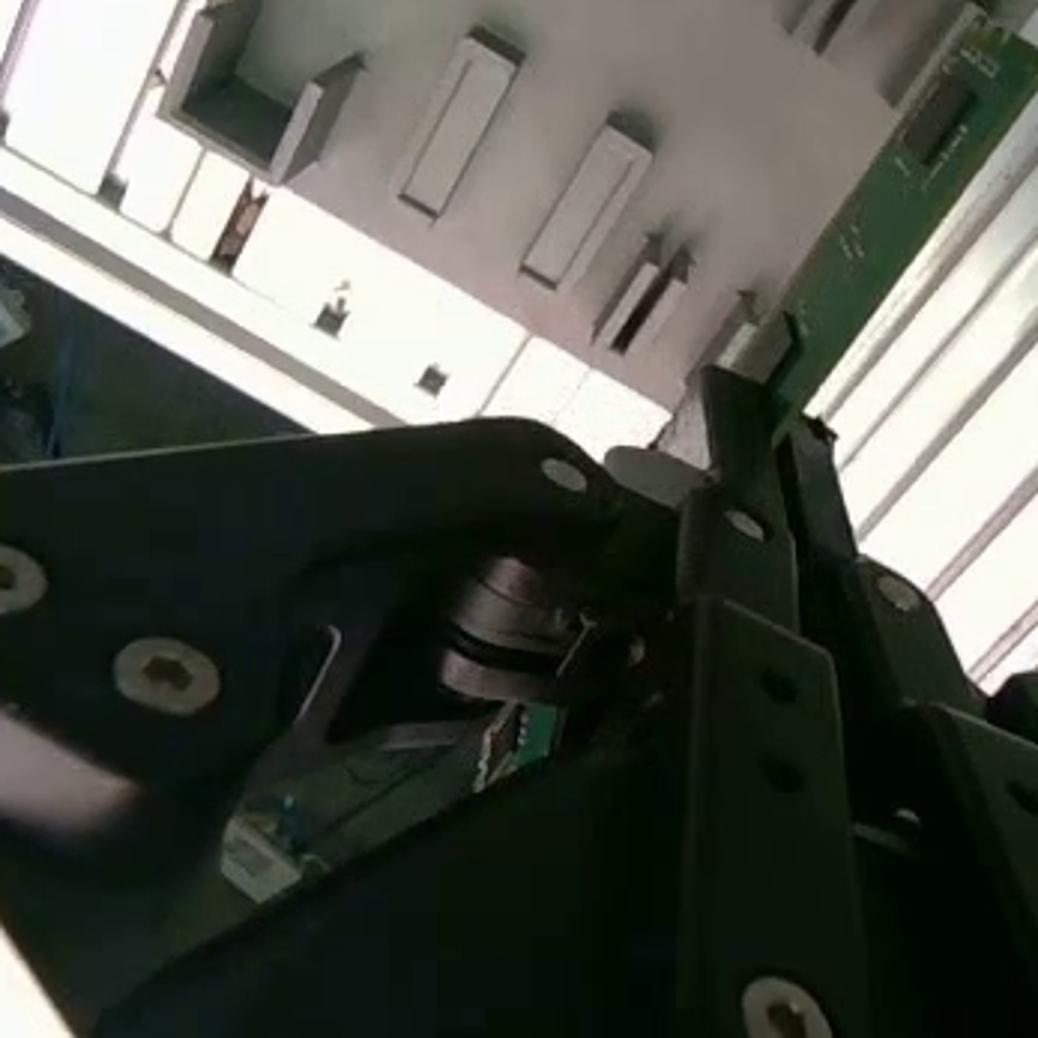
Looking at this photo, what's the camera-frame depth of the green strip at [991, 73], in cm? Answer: About 15.2 centimetres
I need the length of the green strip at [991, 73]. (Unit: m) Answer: About 0.053 metres
